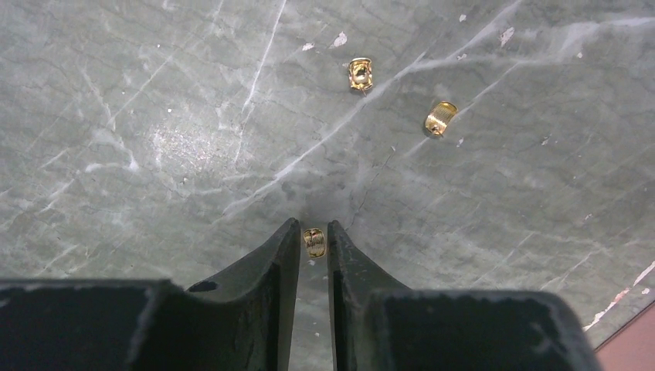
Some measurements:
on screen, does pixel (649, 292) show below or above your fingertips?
Below.
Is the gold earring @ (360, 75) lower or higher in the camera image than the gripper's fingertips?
Higher.
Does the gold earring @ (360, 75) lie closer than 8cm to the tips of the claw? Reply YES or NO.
YES.
